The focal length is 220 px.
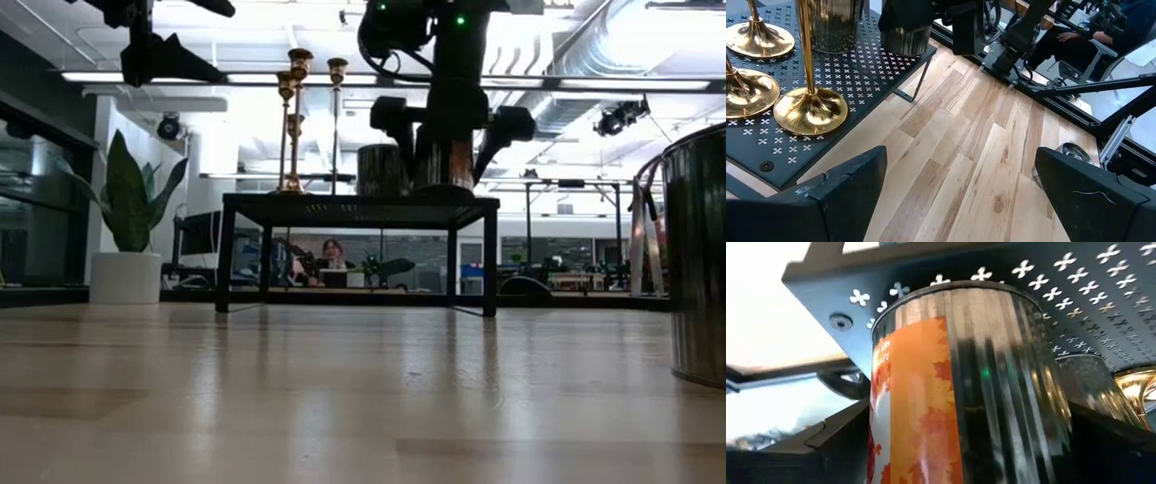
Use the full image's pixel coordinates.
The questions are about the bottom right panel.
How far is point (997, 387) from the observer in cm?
6.1

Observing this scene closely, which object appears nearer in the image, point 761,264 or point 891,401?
point 891,401

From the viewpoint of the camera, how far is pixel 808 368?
0.333 metres

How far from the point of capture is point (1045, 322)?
0.373 ft

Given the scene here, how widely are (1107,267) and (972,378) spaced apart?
3.07 inches

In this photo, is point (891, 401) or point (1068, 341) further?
point (1068, 341)

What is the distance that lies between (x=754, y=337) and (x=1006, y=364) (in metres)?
0.339

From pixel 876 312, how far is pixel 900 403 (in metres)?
0.046

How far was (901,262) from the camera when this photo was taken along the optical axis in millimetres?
76

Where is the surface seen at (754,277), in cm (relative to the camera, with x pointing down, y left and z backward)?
(-8.5, 18.8, -21.2)

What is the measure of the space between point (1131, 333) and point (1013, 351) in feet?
0.376

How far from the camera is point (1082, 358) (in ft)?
0.473

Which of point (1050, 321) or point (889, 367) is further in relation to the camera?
point (1050, 321)

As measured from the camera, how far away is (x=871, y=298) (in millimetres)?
85

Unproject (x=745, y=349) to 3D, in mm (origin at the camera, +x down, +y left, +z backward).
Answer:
(-18, 271, -292)

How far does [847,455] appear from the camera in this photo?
0.236 ft

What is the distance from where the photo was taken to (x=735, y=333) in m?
0.267
